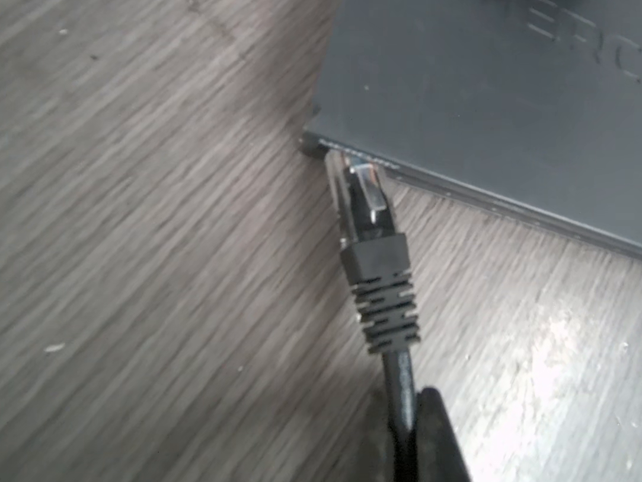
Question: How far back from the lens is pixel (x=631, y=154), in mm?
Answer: approx. 96 millimetres

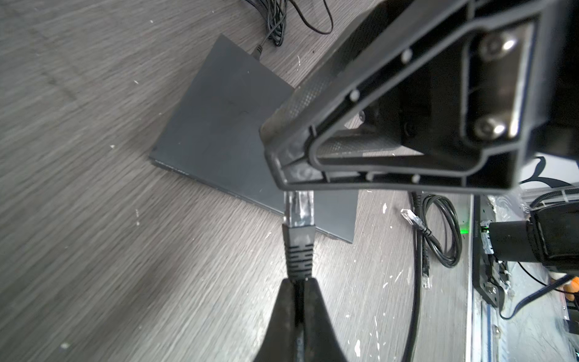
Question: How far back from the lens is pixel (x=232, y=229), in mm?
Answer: approx. 153 millimetres

